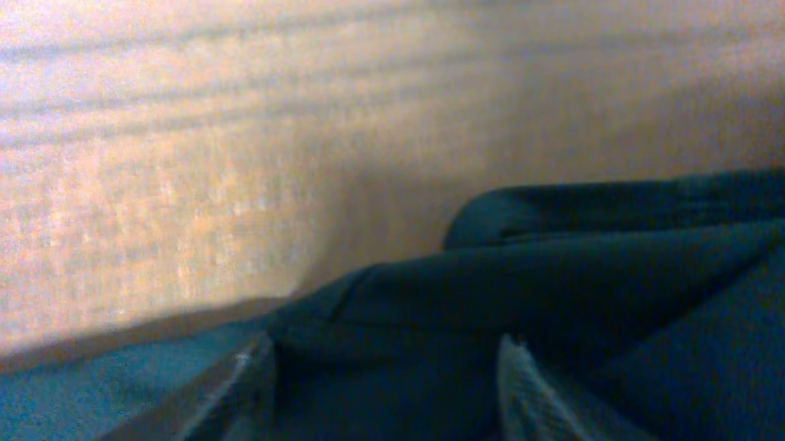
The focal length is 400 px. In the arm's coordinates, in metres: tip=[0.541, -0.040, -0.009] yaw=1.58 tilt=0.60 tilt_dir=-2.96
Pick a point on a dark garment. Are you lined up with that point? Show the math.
Dark garment: at (584, 326)
Where the gripper would land if lowered straight down: (390, 361)
Error right in the picture ~ 0.046 m
Error up in the picture ~ 0.010 m
Picture right, in the arm's axes = (cos(yaw), sin(yaw)) = (cos(1.58), sin(1.58)) = (-0.009, 1.000)
Picture up, in the arm's axes = (-sin(yaw), cos(yaw)) = (-1.000, -0.009)
Move = error right * picture right + error up * picture up = 0.046 * (-0.009, 1.000) + 0.010 * (-1.000, -0.009) = (-0.010, 0.046) m
New position = tip + move = (0.541, -0.040) + (-0.010, 0.046) = (0.531, 0.006) m
Length of the move = sqrt((-0.010)**2 + 0.046**2) = 0.047 m
Lined up (within 0.02 m)? 0.047 >= 0.02, so no
